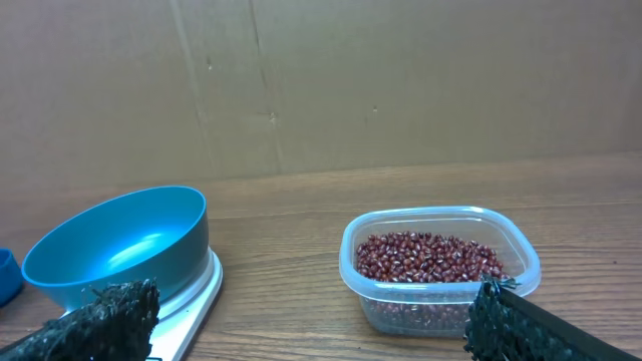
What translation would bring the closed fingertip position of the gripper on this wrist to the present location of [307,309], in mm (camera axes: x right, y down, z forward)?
(-11, 98, 237)

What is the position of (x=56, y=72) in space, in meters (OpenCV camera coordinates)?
(-0.507, -0.205, 0.624)

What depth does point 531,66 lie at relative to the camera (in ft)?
1.719

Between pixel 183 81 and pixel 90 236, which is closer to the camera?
pixel 90 236

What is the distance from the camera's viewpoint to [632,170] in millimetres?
494

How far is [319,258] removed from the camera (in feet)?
1.322

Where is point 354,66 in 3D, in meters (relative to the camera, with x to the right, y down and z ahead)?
(0.062, -0.192, 0.558)

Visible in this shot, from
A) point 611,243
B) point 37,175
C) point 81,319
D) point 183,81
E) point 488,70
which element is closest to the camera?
point 81,319

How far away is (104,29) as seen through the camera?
0.580 m

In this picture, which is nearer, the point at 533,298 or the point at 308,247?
the point at 533,298

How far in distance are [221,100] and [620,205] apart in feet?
2.076

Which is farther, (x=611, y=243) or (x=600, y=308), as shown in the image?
(x=611, y=243)

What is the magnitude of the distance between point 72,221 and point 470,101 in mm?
599

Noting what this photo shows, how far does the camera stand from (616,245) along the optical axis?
0.355m

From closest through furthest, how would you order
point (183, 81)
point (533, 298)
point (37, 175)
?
1. point (533, 298)
2. point (183, 81)
3. point (37, 175)

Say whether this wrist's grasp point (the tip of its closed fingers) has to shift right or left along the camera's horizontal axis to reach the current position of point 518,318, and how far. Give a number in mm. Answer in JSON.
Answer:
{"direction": "right", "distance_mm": 47}

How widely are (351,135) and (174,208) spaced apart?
1.109 ft

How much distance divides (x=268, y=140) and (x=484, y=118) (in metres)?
0.394

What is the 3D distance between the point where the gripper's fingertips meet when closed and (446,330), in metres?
0.225

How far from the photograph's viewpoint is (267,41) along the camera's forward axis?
557mm

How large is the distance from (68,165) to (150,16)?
39.2cm

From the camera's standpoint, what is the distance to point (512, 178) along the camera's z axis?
0.519 m

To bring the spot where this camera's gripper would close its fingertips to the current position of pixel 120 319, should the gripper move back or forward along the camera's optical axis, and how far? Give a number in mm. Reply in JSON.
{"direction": "back", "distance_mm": 18}

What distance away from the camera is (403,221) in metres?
0.341

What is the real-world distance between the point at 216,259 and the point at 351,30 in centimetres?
41.1

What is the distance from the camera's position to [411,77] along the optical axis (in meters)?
0.554

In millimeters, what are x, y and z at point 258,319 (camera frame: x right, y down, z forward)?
(-61, 142, 328)
